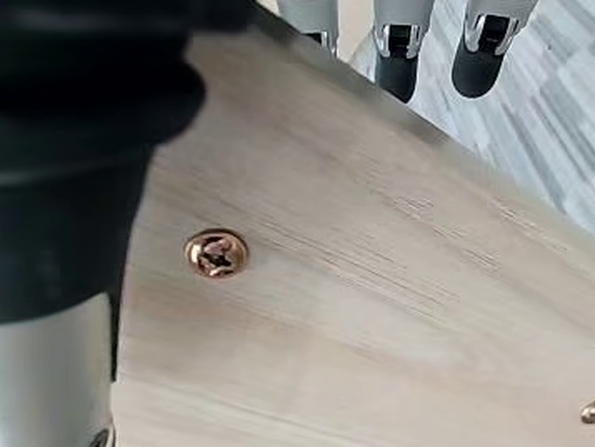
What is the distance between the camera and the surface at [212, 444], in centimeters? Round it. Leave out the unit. 16
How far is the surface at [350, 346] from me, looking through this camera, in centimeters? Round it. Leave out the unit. 14
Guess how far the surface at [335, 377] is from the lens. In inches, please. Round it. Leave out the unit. 6
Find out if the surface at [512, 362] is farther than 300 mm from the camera No.
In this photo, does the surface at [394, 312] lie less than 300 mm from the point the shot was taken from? Yes.
